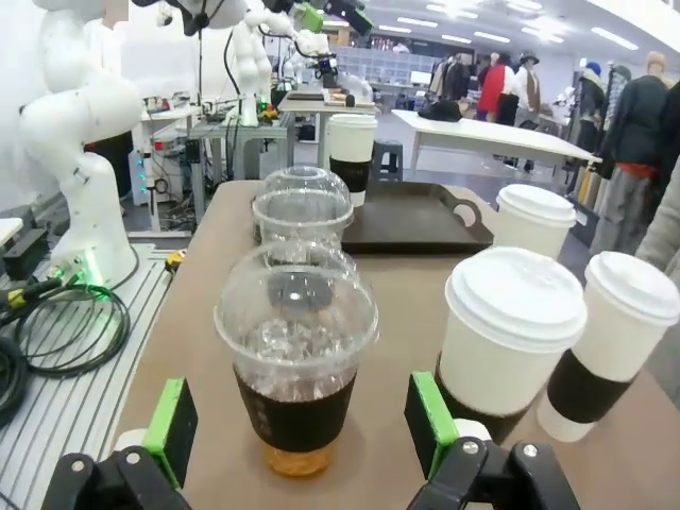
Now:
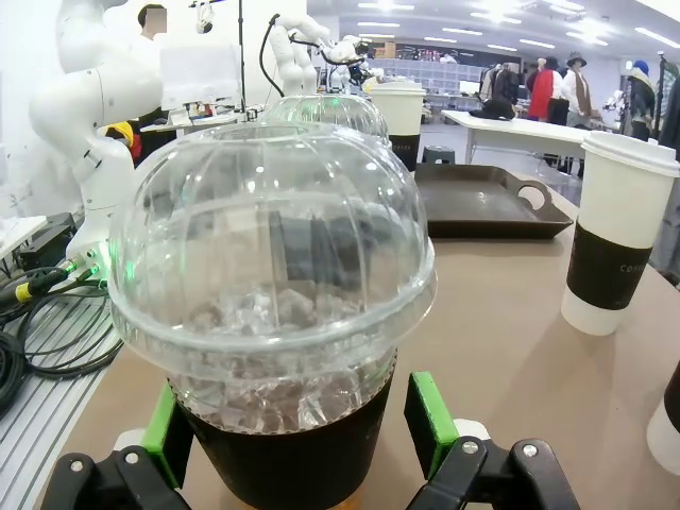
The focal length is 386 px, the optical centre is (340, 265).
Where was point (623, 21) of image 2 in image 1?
[580, 21]
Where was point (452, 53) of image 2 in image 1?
[405, 42]
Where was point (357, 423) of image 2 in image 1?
[343, 399]
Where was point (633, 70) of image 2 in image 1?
[585, 71]
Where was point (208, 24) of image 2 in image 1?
[169, 18]
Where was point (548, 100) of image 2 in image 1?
[498, 95]
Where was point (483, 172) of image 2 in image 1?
[425, 188]
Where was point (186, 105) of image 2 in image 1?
[145, 100]
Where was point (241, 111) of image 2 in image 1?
[197, 104]
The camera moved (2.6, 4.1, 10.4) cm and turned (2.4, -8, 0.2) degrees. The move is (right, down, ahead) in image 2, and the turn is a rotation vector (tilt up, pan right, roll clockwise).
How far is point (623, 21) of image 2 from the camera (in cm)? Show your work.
Match in image 1: (580, 21)
Lens distortion: too large to triangulate
Estimated depth ≈ 384.6 cm
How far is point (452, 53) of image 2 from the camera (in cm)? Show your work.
Match in image 1: (405, 42)
Lens distortion: too large to triangulate
Estimated depth ≈ 533.7 cm
